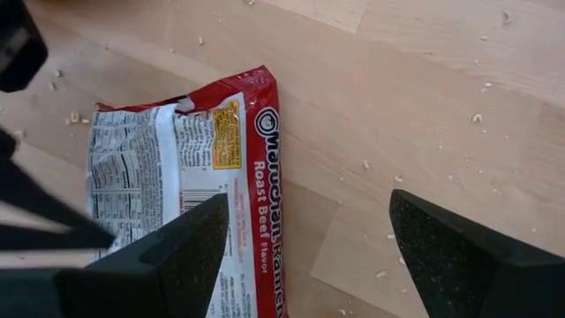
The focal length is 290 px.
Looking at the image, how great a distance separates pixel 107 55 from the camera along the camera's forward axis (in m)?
0.19

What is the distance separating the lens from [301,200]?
0.559ft

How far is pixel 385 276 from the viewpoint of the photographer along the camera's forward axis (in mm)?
165

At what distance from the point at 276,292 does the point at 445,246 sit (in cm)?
11.2

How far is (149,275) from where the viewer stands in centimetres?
5.5

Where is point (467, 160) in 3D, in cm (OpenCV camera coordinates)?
(10.3, 0.0, 15.9)

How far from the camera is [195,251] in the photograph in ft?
0.24

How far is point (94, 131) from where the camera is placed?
0.18 meters

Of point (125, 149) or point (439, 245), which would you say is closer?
point (439, 245)

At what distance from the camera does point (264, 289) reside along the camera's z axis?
0.16m

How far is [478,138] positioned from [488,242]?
0.374 feet

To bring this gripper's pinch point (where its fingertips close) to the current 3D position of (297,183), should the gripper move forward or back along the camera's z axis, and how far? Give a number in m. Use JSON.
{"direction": "forward", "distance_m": 0.062}

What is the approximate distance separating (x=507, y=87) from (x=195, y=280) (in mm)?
182

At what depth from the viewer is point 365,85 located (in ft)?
0.54

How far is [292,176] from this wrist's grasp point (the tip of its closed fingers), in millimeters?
63

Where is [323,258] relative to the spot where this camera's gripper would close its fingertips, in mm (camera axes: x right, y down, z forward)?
(13, 39, 60)

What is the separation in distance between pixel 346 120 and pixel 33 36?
178mm

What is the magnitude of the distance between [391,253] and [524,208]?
76mm

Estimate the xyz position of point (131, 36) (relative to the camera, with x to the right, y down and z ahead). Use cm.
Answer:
(-9.8, -8.0, 18.4)

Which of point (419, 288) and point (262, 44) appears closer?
point (419, 288)

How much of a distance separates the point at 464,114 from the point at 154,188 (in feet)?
0.59

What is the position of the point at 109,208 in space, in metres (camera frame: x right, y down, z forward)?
(-0.105, 0.029, 0.171)

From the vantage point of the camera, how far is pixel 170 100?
0.18m

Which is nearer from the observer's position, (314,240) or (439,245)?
(439,245)

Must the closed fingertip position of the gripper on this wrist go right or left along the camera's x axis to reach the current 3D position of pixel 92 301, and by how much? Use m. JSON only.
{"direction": "left", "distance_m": 0.038}
